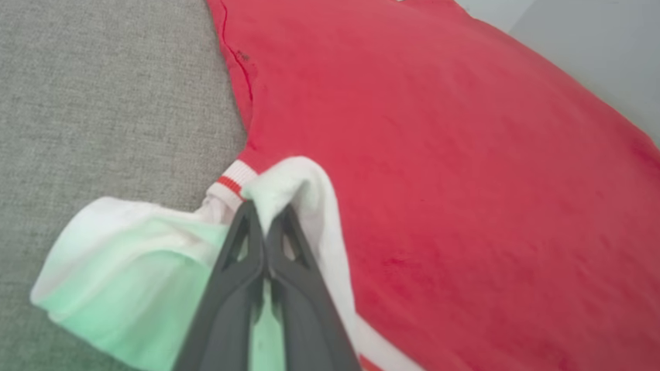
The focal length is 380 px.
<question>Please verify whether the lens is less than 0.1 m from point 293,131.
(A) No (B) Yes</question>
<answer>(A)</answer>
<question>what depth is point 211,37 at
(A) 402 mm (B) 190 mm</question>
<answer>(B)</answer>
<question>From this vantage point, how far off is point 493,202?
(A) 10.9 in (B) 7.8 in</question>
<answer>(B)</answer>
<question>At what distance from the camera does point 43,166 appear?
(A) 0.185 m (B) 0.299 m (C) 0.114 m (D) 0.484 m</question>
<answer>(C)</answer>
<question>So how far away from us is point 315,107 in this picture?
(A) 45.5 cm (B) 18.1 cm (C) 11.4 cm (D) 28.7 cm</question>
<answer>(B)</answer>
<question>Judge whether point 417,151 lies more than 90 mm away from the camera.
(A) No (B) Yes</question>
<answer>(B)</answer>
